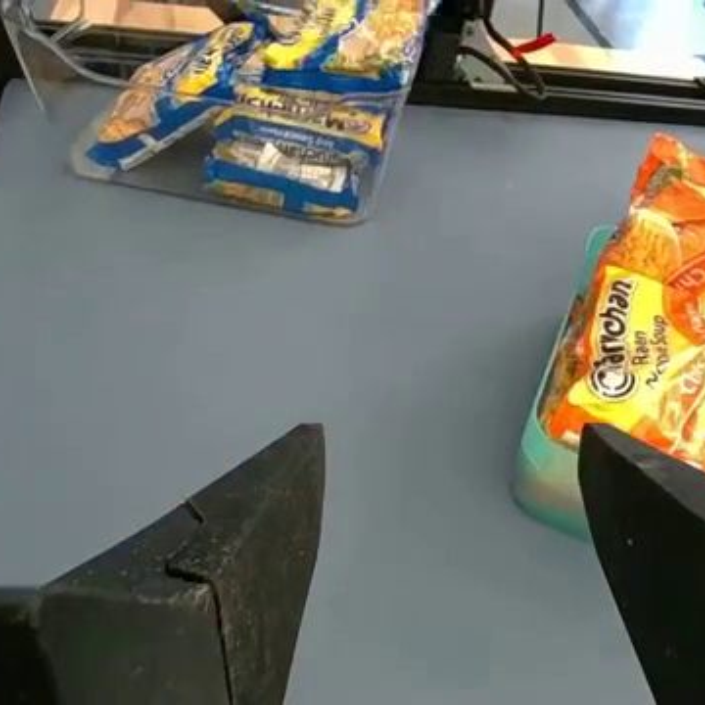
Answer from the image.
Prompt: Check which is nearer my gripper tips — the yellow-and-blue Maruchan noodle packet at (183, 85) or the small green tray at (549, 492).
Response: small green tray

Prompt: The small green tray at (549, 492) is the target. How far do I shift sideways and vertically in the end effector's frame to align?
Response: 2.3 inches right, then 4.6 inches down

